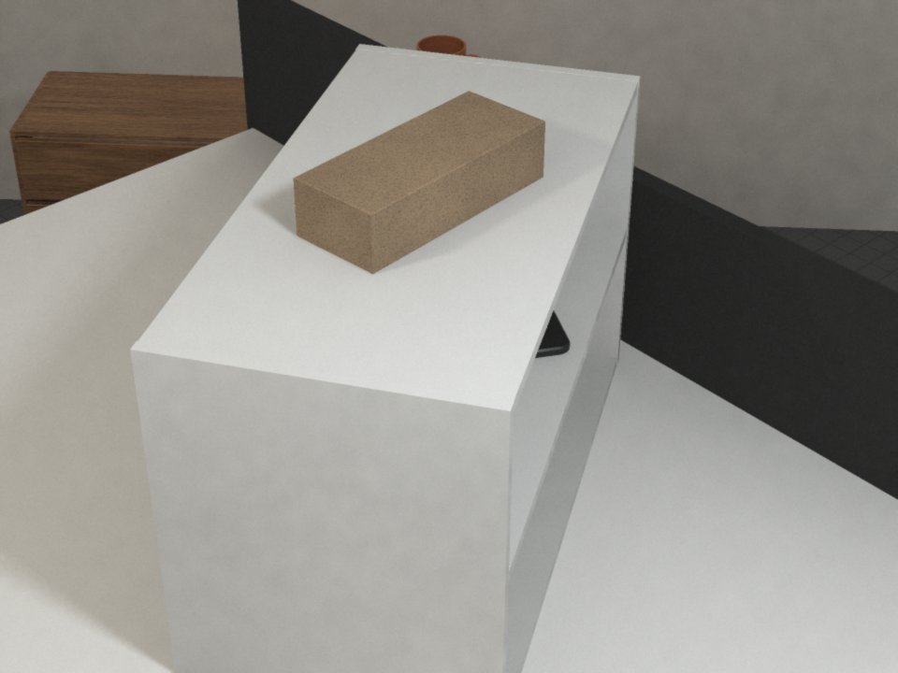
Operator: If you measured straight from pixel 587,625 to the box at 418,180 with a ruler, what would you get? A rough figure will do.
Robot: Around 0.4 metres
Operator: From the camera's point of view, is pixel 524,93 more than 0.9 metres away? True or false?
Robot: True
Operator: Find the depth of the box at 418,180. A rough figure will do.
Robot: Around 1.1 metres
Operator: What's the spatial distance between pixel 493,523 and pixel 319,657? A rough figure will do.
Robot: Around 0.2 metres
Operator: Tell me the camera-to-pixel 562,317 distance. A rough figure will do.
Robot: Around 1.3 metres
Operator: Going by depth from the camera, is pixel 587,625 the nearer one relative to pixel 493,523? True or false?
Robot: False
